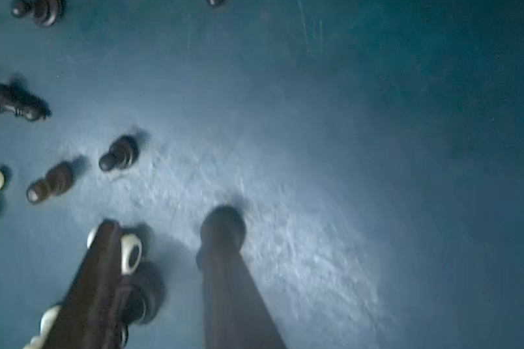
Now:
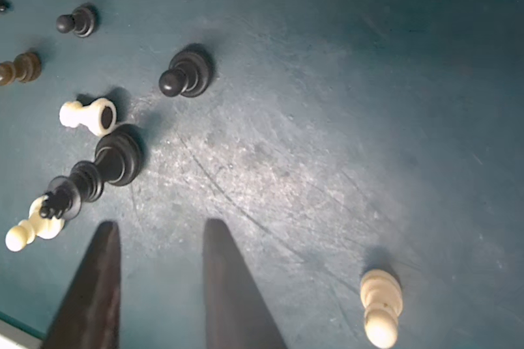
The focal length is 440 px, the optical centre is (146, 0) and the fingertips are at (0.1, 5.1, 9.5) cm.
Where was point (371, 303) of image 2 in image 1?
out of view
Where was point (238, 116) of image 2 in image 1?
[262, 286]
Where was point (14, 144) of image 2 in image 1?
[33, 247]
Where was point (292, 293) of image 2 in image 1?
out of view
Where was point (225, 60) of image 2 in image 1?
[255, 228]
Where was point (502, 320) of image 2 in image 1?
out of view
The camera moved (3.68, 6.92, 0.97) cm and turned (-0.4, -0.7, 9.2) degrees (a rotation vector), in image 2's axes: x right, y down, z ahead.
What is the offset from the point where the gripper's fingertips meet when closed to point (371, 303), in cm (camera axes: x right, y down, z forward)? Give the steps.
In image 1: out of view, so can't triangulate
Depth by eye ~ 17.2 cm
Right of the camera ~ 8.8 cm
Down from the camera ~ 11.1 cm
Offset = (right, down, depth) - fingertips = (8.8, 11.1, 17.2) - (0.1, 5.1, 9.5) = (8.7, 6.0, 7.7) cm
Between the fingers? no
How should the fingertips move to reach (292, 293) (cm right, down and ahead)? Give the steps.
In image 1: out of view, so can't triangulate
Depth by eye ~ 20.0 cm
Right of the camera ~ 6.6 cm
Down from the camera ~ 12.5 cm
Offset = (right, down, depth) - fingertips = (6.6, 12.5, 20.0) - (0.1, 5.1, 9.5) = (6.5, 7.4, 10.5) cm
Between the fingers? no
